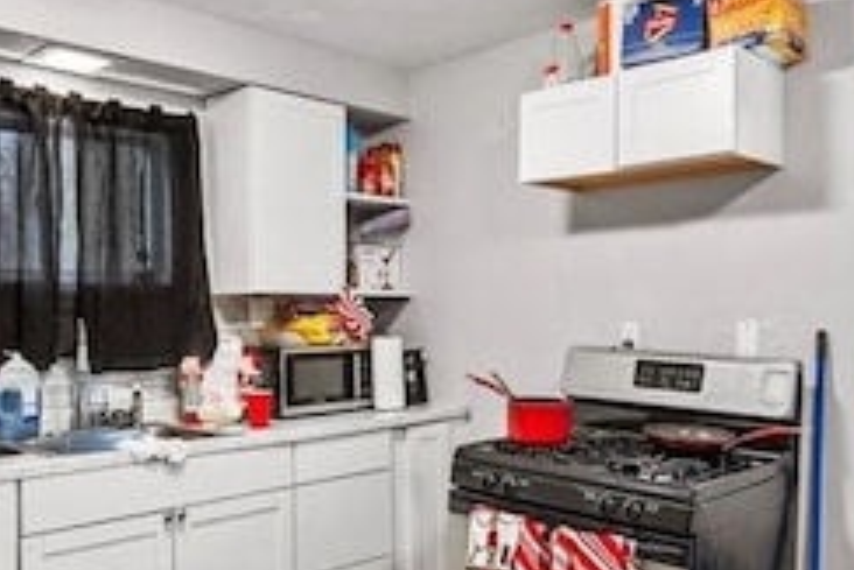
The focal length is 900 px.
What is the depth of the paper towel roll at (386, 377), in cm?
373.4
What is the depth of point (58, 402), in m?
3.154
